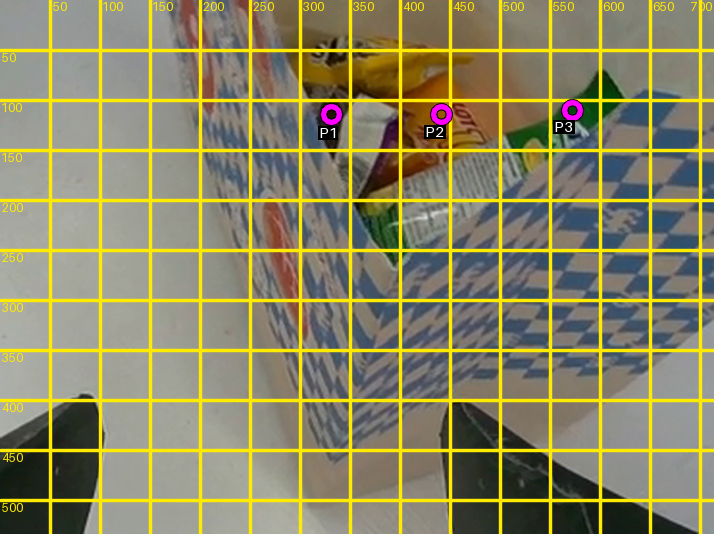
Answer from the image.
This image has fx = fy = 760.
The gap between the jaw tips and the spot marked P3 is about 11 inches.
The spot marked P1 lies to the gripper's right.
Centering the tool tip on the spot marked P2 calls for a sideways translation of 3 inches right.
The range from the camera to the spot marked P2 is 16 inches.
